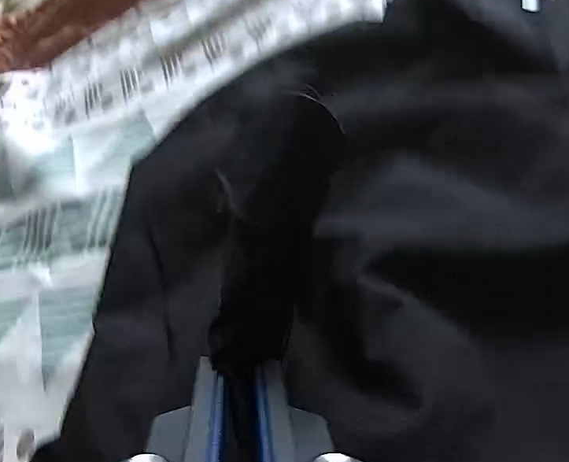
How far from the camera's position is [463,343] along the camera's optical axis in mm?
170

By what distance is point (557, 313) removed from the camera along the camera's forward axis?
164mm

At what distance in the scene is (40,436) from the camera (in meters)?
0.225

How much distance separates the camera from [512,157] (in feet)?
0.675

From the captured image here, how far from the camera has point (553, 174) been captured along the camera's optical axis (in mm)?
193

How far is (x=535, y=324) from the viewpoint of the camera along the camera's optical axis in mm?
166

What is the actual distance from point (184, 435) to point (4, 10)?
848 millimetres

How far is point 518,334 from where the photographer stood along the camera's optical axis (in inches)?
6.58

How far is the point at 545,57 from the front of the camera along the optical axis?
0.229 meters

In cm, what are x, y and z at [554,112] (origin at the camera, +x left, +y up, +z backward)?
(-13.0, 5.7, -20.7)

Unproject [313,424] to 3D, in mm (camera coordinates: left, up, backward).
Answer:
(-7, -40, -99)
